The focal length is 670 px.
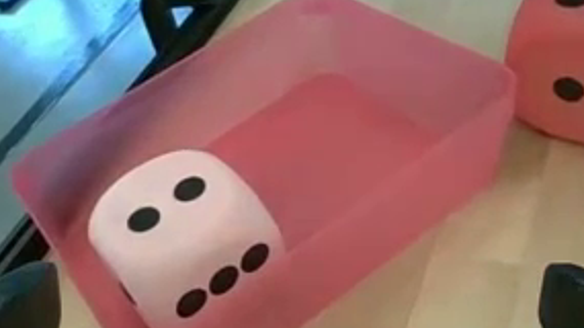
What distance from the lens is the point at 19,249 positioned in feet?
1.378

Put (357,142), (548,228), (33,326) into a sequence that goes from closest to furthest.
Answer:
(33,326), (548,228), (357,142)

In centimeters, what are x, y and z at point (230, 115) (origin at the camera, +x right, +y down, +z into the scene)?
(-4.6, -3.5, 48.6)

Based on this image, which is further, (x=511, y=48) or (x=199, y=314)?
(x=511, y=48)

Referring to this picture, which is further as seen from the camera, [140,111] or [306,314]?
[140,111]

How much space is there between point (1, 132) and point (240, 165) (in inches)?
72.92

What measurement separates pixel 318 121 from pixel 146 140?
4.83 inches

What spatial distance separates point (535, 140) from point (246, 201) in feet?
0.672

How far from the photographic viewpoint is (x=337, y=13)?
480 millimetres

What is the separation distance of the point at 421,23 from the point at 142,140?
0.808 ft

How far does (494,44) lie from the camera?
50.6cm

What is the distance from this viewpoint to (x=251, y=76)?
484 millimetres

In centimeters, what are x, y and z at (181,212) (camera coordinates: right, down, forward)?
(-5.5, 2.4, 32.4)

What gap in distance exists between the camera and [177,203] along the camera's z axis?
12.94 inches

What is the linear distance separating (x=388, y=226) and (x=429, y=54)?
0.394ft

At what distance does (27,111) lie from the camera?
2132 millimetres

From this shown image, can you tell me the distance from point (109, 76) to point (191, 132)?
181.7 cm

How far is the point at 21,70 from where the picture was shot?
2.324 m

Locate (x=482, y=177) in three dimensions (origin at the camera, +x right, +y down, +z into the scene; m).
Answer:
(0.110, 0.008, 0.399)

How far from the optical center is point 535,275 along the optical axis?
14.21 inches

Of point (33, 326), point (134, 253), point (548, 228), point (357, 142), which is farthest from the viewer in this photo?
point (357, 142)

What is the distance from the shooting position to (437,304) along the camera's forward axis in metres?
0.359
